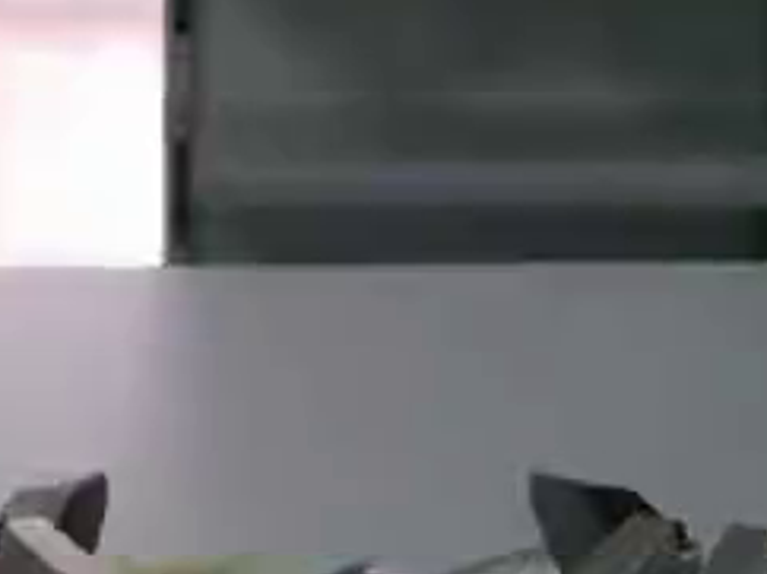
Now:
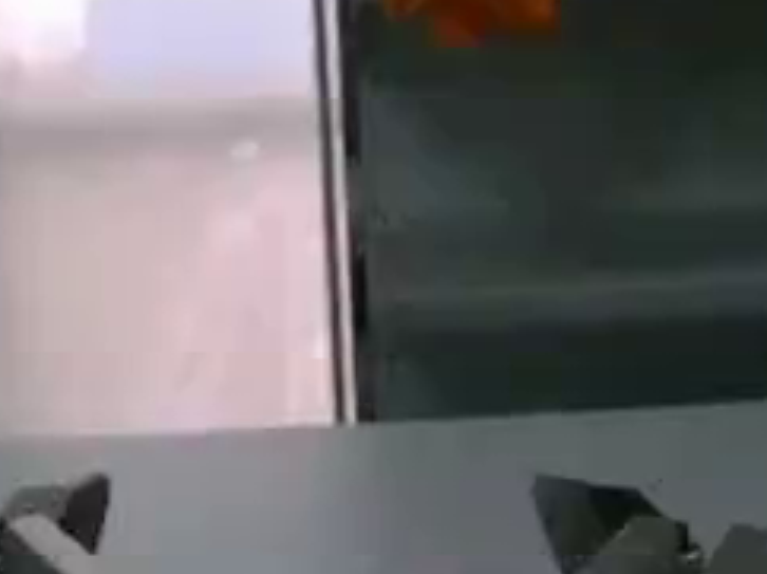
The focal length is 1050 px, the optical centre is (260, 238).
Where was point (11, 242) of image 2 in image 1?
out of view
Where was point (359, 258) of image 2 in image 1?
[182, 138]
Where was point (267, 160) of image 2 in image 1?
[110, 37]
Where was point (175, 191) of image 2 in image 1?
[15, 63]
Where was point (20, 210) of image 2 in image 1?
out of view
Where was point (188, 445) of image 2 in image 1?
out of view
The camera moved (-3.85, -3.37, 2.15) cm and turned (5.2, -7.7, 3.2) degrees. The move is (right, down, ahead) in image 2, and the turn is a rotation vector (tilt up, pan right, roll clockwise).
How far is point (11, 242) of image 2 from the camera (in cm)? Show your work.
In image 1: out of view, so can't triangulate
Depth ≈ 178.6 cm
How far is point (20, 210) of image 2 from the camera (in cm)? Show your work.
In image 1: out of view, so can't triangulate
Depth ≈ 177.5 cm
